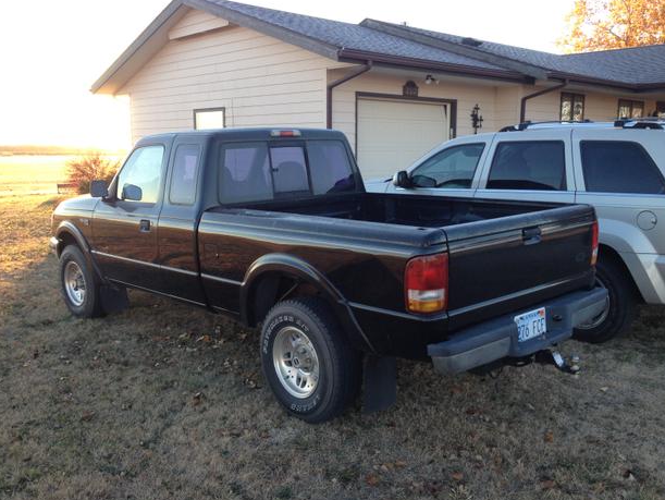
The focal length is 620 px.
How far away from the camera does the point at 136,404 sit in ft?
14.4

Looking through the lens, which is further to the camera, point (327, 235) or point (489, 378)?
point (489, 378)

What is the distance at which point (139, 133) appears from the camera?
15.4 m

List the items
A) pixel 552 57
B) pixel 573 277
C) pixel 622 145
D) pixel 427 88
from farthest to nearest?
pixel 552 57, pixel 427 88, pixel 622 145, pixel 573 277

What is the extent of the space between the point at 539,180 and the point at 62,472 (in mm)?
4668

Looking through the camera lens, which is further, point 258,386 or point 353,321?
point 258,386

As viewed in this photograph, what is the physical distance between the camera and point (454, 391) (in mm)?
4542

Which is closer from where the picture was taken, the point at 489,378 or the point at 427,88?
the point at 489,378

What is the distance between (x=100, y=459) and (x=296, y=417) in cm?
123

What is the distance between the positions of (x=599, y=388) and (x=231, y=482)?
111 inches

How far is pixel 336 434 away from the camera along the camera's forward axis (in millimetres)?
3952

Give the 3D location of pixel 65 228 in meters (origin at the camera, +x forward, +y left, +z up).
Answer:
(6.31, 2.72, 0.22)

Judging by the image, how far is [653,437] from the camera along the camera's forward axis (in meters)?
3.89

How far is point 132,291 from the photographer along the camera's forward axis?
24.4 ft

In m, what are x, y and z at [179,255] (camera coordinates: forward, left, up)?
(4.88, 1.21, -0.04)

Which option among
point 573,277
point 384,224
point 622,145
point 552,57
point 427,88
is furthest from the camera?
point 552,57

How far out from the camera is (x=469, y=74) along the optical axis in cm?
1140

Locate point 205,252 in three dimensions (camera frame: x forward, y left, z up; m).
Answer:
(4.62, 0.95, -0.02)

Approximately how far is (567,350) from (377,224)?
9.22 ft

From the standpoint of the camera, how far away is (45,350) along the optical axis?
5462 millimetres

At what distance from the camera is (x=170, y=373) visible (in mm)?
4931

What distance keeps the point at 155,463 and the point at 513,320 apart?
226 cm

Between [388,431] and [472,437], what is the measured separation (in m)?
0.53
